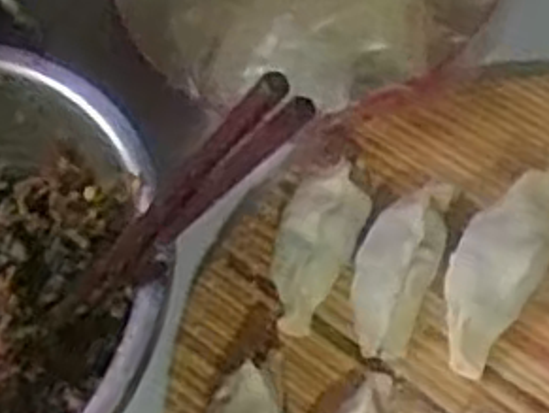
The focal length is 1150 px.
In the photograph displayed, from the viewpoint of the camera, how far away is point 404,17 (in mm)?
556

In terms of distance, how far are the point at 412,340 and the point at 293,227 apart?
72mm

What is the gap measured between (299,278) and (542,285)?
0.352 feet

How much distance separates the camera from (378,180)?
54.6 cm

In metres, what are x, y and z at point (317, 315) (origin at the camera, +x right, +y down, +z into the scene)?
(0.019, 0.048, 0.513)

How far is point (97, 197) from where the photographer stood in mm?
519

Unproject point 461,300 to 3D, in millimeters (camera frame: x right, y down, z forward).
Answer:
(79, 40, 483)

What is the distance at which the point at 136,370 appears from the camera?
1.442 ft

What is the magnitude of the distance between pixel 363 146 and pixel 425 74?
47mm

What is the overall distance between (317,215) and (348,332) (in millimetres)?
53

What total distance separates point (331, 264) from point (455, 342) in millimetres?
64

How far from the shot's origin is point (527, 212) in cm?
50.4

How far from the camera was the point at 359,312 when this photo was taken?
1.640 ft

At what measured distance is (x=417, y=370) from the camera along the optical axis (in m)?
0.490

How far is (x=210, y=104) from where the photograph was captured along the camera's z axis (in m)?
0.547

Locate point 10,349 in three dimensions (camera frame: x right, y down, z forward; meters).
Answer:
(-0.109, 0.059, 0.500)

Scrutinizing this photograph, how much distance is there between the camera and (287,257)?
510 millimetres
